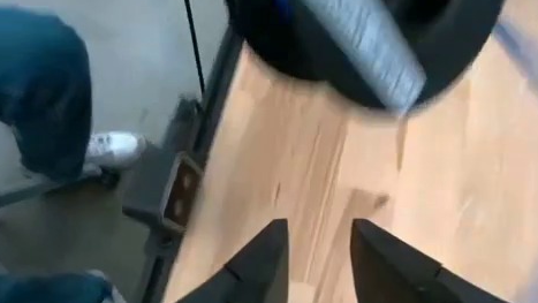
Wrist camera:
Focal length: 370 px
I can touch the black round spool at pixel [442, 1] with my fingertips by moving 28 mm right, 63 mm up and 4 mm forward.
